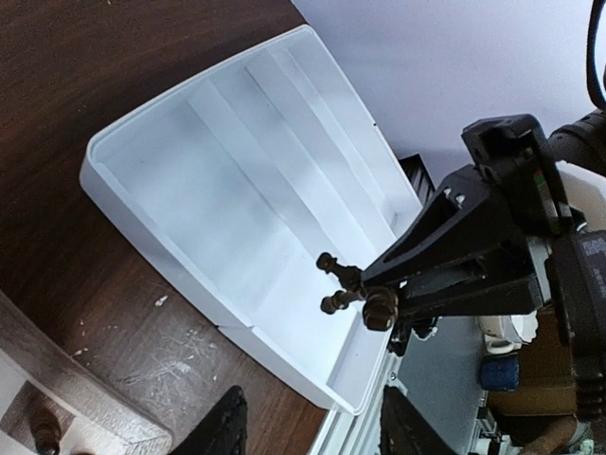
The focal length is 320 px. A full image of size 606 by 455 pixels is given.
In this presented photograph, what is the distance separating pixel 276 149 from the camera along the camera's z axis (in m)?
0.273

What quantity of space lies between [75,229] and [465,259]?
0.665ft

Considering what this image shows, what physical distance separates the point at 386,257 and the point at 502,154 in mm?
77

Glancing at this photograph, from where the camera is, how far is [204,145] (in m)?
0.219

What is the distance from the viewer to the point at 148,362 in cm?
16.5

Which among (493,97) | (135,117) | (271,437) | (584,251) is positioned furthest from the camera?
(493,97)

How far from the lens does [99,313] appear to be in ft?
0.494

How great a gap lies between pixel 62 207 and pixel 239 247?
0.126 metres

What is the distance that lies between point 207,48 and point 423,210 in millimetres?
225

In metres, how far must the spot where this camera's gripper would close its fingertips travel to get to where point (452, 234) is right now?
0.085

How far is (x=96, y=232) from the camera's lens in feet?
0.516

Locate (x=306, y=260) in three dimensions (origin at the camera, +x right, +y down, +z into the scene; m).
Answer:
(-0.005, 0.021, 0.276)

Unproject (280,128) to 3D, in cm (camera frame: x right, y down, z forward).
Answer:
(-2.8, -9.9, 28.2)

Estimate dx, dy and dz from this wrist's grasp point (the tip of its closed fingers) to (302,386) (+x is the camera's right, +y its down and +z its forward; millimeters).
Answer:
(-8, 59, 129)

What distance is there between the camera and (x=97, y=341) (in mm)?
146

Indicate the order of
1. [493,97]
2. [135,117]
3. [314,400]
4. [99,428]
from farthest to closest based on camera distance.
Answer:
[493,97] → [314,400] → [135,117] → [99,428]

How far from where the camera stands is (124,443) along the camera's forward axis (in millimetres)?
122

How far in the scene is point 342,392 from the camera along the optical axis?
256 mm

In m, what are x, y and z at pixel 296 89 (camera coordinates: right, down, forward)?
(-0.013, -0.129, 0.261)

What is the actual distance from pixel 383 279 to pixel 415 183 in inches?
14.97

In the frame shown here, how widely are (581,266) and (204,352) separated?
0.675 ft

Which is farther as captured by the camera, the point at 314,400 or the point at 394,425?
the point at 314,400

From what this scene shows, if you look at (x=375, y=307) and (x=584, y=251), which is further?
(x=375, y=307)

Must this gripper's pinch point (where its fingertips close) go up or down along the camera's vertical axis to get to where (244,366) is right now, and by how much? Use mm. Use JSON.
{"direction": "down", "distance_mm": 41}

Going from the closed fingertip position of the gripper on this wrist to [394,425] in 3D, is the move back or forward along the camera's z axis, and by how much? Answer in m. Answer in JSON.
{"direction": "back", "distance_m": 0.018}

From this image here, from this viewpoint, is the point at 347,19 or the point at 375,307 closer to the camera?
the point at 375,307

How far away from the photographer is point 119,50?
177mm
